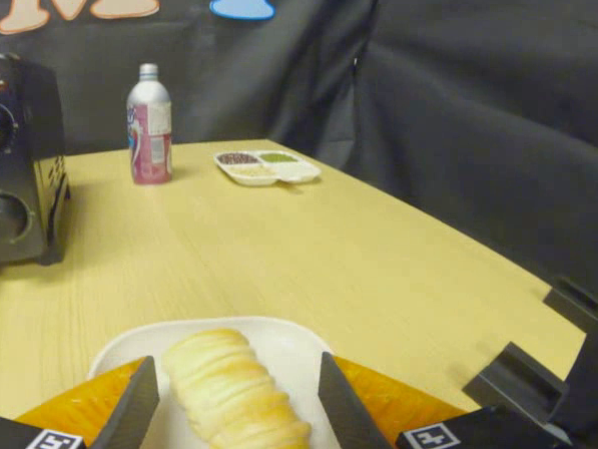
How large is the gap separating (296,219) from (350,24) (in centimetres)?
77.3

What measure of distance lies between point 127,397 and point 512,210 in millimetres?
813

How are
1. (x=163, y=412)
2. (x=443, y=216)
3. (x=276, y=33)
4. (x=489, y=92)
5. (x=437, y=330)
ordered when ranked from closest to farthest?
(x=163, y=412), (x=437, y=330), (x=489, y=92), (x=276, y=33), (x=443, y=216)

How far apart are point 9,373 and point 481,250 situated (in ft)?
1.653

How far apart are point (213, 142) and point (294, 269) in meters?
0.600

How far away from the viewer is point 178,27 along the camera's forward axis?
1.909 ft

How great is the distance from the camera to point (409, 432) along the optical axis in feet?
0.234

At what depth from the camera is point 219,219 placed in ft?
1.238

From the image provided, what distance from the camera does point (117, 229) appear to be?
0.326 metres

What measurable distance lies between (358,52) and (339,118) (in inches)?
9.96

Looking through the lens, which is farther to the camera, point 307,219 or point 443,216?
point 443,216

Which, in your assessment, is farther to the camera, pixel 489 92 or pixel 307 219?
pixel 489 92

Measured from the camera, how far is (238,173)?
509 millimetres

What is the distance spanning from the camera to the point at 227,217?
0.386 meters

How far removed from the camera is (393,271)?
0.317 metres

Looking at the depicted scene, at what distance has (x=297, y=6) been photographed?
681 mm

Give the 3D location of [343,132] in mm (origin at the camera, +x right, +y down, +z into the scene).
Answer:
(144, -324, 981)

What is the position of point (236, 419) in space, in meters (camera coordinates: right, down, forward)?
(-0.023, 0.096, 0.116)

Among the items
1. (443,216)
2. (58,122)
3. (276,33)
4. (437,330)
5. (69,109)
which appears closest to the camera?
(437,330)

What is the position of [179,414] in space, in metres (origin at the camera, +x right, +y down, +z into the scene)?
(-0.057, 0.113, 0.134)

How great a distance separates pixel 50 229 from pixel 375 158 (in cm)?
87.8

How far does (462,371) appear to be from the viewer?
0.200 meters
